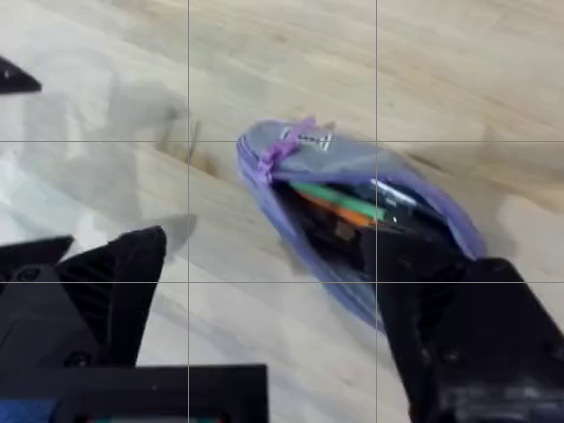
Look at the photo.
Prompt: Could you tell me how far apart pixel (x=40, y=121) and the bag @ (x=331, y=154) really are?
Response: ~35.8 cm.

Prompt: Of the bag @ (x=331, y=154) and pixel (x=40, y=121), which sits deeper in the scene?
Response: Pixel (x=40, y=121).

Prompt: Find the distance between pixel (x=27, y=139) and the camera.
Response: ~48.8 cm.

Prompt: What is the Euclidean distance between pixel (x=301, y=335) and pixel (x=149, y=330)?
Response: ~16.7 cm.

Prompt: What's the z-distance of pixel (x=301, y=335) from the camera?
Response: ~41.5 cm.

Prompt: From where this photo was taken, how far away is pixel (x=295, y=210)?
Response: ~36.3 cm.

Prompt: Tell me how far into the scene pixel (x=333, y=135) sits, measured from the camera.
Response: ~34.8 cm.

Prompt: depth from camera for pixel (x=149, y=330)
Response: ~45.9 cm.

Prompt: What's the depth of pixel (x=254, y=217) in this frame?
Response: ~42.1 cm.

